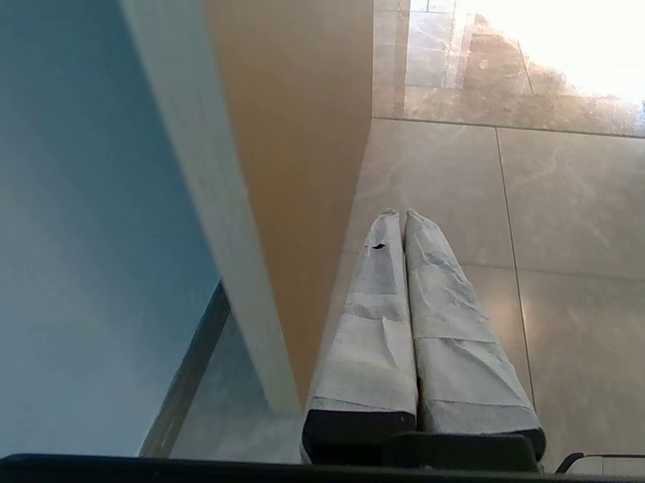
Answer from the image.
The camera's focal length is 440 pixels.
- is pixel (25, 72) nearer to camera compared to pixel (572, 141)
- yes
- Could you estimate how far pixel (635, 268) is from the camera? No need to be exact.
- 3 feet
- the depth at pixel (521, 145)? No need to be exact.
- 4 feet
